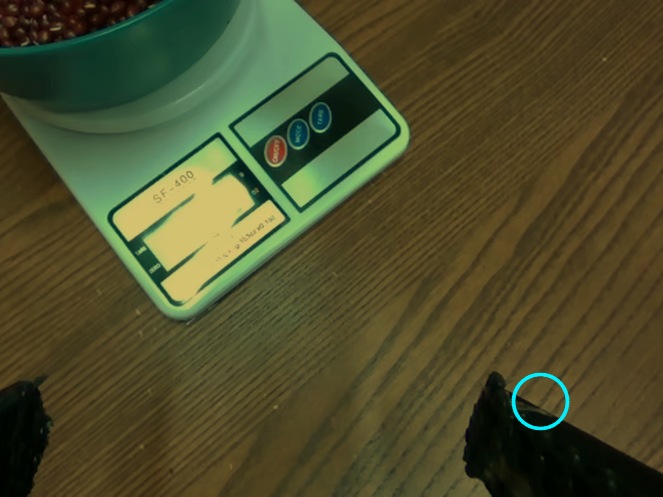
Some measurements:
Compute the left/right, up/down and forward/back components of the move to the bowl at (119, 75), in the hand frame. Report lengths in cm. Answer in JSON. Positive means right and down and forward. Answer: {"right_cm": -5.5, "down_cm": -5.7, "forward_cm": 11.0}
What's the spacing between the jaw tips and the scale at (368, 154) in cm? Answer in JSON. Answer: {"estimate_cm": 15.7}
